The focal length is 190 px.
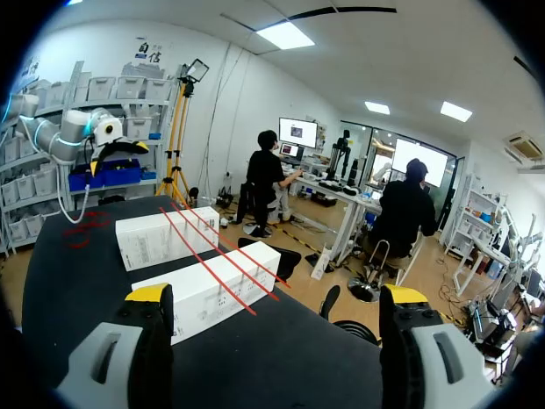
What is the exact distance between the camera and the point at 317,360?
0.236 m

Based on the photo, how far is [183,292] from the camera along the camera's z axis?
0.220 metres

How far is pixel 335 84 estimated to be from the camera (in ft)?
10.329

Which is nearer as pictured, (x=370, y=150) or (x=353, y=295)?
(x=353, y=295)

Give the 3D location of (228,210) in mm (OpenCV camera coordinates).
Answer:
(-639, 82, 2647)

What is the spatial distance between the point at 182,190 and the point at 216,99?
1.459 meters

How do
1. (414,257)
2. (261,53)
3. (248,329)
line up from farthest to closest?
(261,53), (414,257), (248,329)

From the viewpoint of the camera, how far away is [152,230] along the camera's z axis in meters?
0.355

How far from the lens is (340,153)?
3750 millimetres

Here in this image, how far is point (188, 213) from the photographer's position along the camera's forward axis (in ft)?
1.471

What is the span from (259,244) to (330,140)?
5.713m

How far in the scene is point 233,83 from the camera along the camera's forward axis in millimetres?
2441

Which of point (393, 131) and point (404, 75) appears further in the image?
point (393, 131)

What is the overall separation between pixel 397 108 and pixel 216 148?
392.6cm

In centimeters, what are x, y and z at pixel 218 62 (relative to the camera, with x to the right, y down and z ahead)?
(-82.5, -211.9, 207.9)

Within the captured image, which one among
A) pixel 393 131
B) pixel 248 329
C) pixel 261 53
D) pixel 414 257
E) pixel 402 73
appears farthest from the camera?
pixel 393 131

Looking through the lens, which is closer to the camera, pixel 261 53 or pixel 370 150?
pixel 261 53

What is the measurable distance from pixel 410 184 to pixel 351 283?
1.057 metres

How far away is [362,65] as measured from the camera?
1.993 m

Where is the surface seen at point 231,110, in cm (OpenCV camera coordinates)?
(-66.5, -150.8, 263.9)

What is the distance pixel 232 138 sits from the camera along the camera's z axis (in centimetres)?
287.7

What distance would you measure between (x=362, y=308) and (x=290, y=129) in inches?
92.48

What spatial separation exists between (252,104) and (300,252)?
8.310 ft
